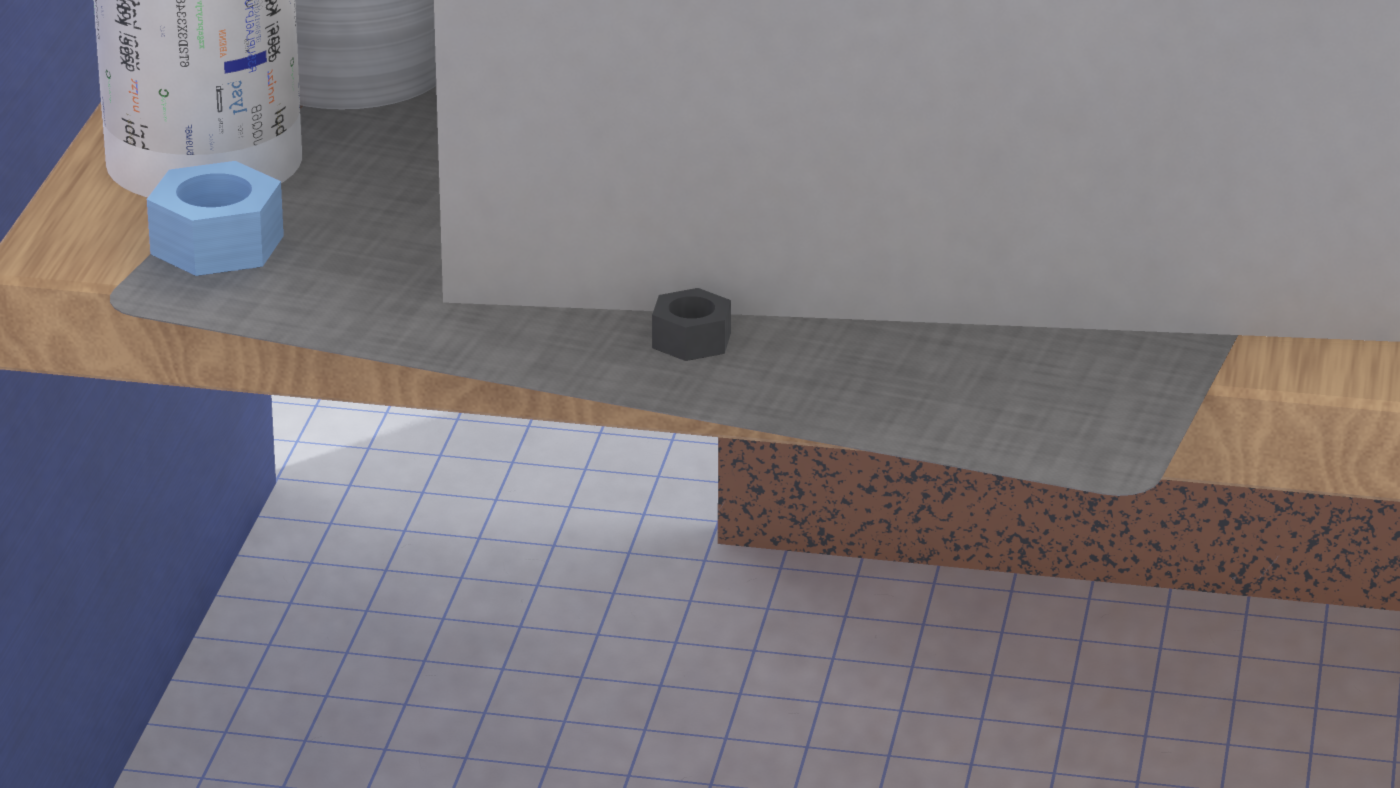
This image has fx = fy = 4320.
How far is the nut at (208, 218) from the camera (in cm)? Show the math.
True span ≈ 3.6 cm
Endpoints: (148, 223), (281, 213)
Span in pixels = √((281 − 148)² + (223 − 213)²) = 133 px
Distance = focal length × true span / span in pixels = 4320 × 3.6 / 133 = 116.9 cm
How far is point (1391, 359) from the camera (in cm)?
112.7
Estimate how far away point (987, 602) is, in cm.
253.3
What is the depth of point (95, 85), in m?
2.216
